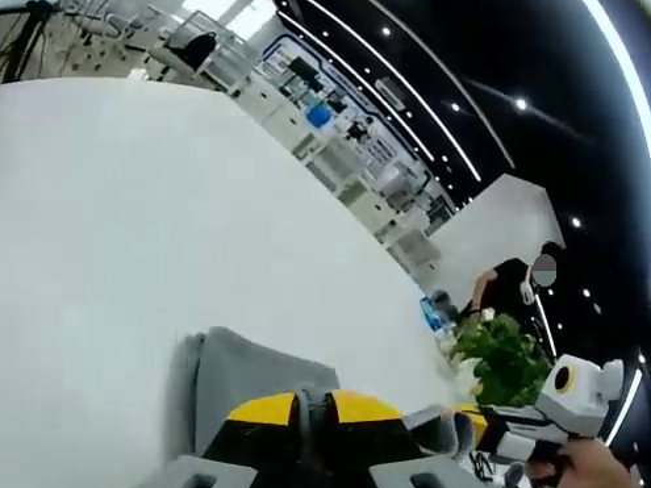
Q1. What distance is the white table @ (84, 250) from the camera at (mm)?
A1. 171

Q2. Can you tell how far the green plant @ (501, 358) is from the camera (mm)?
A2. 626

Q3. What's the camera depth reading for pixel (274, 121) (mm)?
A3. 2517

